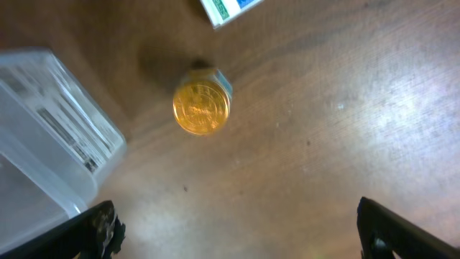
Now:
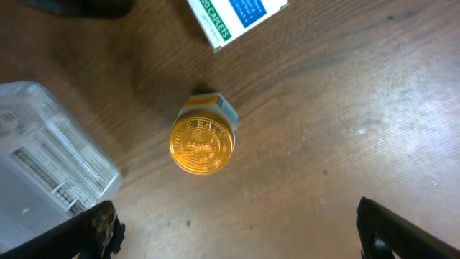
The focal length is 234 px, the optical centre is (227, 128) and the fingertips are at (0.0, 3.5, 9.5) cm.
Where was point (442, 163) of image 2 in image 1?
[407, 136]
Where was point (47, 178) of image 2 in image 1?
[64, 136]
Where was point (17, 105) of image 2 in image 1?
[36, 71]
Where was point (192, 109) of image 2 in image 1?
[193, 79]
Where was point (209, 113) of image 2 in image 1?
[208, 82]
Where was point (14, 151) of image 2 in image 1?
[38, 110]
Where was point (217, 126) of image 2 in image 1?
[215, 92]
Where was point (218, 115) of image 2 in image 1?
[216, 84]
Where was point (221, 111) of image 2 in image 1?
[218, 81]
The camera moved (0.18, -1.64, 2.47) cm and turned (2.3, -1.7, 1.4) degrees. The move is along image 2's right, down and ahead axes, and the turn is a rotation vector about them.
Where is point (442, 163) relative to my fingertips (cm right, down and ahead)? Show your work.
Match in image 1: (407, 136)
Lens distortion: small
Corrected for the turn = (407, 136) rotated by (-2.3, 1.7, -1.4) degrees = (419, 141)
Shift in x = 419 − 442 = -23 px
Pixels from centre = 419 − 227 = 192 px
Depth = (focal length × move right − pixels from centre × move ahead) / shift = (234 × 0.18 − 192 × 2.47) / (-23) = (42.12 − 474.24) / (-23) = -432.12 / (-23) = 18.8 cm
Right of the camera ≈ 17.5 cm
Down from the camera ≈ 2.8 cm
Offset = (right, down, depth) − fingertips = (17.5, 2.8, 18.8) − (0.0, 3.5, 9.5) = (17.5, -0.7, 9.3) cm
Between the fingers? no
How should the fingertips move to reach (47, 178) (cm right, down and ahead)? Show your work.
Match in image 1: (64, 136)
Lens distortion: small
Corrected for the turn = (64, 136) rotated by (-2.3, 1.7, -1.4) degrees = (74, 149)
Shift in y = 149 − 178 = -29 px
Pixels from centre = 149 − 128 = 21 px
Depth = (focal length × move down − pixels from centre × move ahead) / shift = (234 × (-1.64) − 21 × 2.47) / (-29) = (-383.76 − 51.87) / (-29) = -435.63 / (-29) = 15.0 cm
Right of the camera ≈ -11.7 cm
Down from the camera ≈ 3.3 cm
Offset = (right, down, depth) − fingertips = (-11.7, 3.3, 15.0) − (0.0, 3.5, 9.5) = (-11.7, -0.2, 5.5) cm
Between the fingers? no
